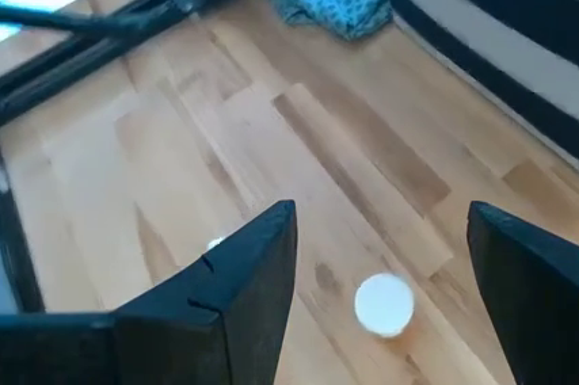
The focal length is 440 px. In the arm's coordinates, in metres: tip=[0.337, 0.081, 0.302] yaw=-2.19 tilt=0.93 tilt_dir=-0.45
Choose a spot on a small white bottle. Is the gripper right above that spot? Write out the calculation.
Small white bottle: at (383, 305)
Spot straight below the gripper: (443, 360)
Gap right in the picture ~ -0.040 m
Gap up in the picture ~ 0.033 m
Picture right, in the arm's axes = (cos(yaw), sin(yaw)) = (cos(-2.19), sin(-2.19)) = (-0.580, -0.814)
Picture up, in the arm's axes = (-sin(yaw), cos(yaw)) = (0.814, -0.580)
Move = gap right * picture right + gap up * picture up = -0.040 * (-0.580, -0.814) + 0.033 * (0.814, -0.580) = (0.050, 0.013) m
Goal = tip + move = (0.337, 0.081) + (0.050, 0.013) = (0.387, 0.094) m
Length of the move = sqrt(0.050**2 + 0.013**2) = 0.052 m
Lined up (within 0.02 m)? 0.052 >= 0.02, so no
